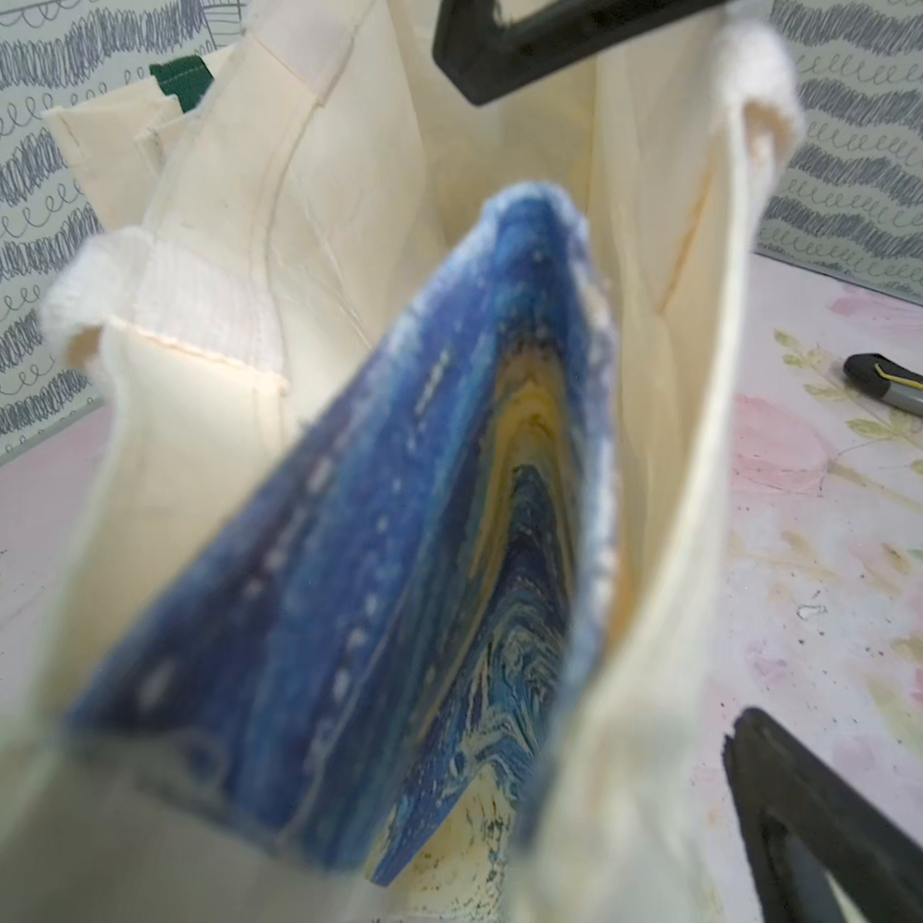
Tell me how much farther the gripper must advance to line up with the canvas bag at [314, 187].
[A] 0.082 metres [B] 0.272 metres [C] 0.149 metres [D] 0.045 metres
[C] 0.149 metres
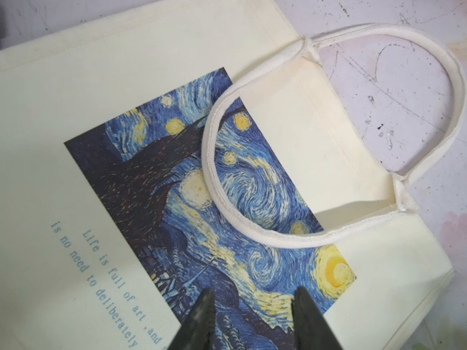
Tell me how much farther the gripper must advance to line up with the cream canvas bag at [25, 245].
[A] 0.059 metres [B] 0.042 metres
[A] 0.059 metres
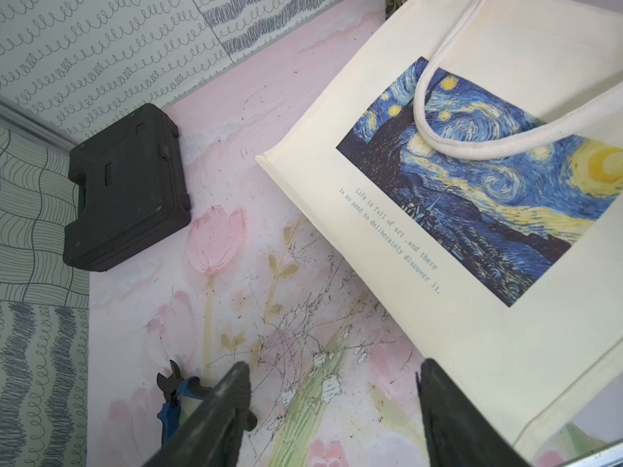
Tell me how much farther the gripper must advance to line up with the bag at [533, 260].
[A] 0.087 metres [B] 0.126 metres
[A] 0.087 metres
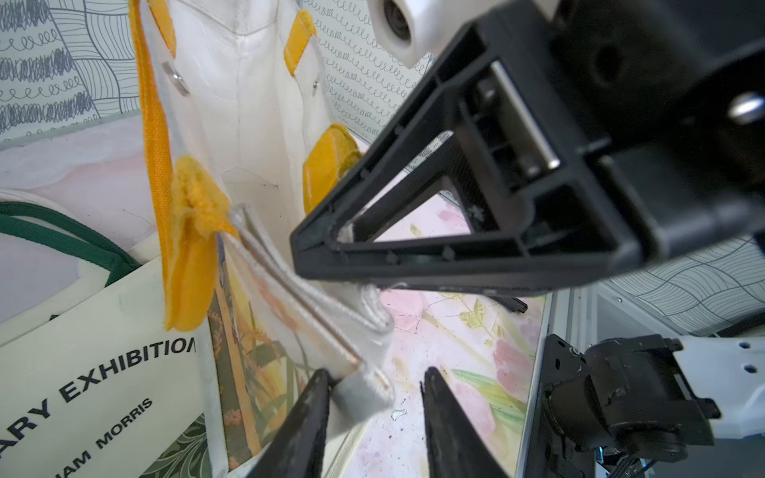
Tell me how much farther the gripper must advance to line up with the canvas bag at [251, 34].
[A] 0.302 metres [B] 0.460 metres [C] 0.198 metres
[C] 0.198 metres
